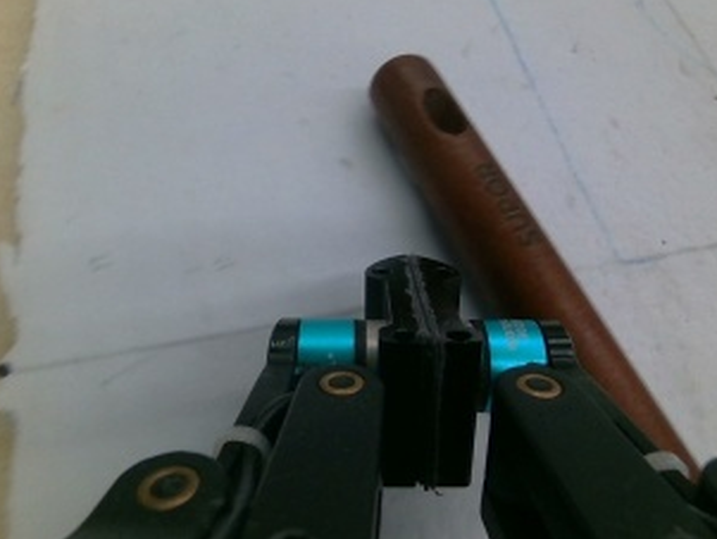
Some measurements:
Give me the range from the camera to point (489, 75).

roughly 0.155 meters

Give me the range from the camera to point (158, 22).

roughly 0.149 meters

Give me the range from the camera to point (289, 368).

roughly 0.081 meters

Give me the range from the camera to point (544, 275).

roughly 0.094 meters

Give me the range from the camera to point (587, 51).

roughly 0.165 meters

Give me the range from the camera to point (165, 36).

roughly 0.146 meters

Give me the direct distance from point (165, 36) to point (587, 51).

roughly 0.129 meters

